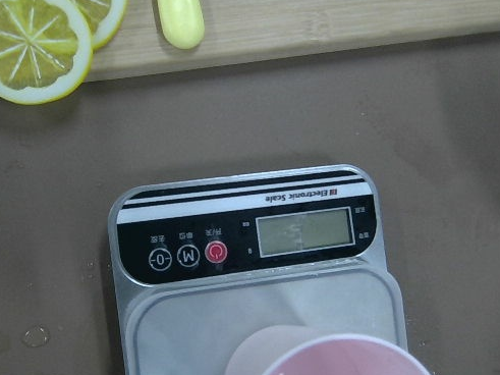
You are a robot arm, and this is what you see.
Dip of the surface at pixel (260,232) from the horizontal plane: 1°
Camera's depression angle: 77°
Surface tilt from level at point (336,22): 1°
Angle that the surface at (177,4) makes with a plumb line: 89°
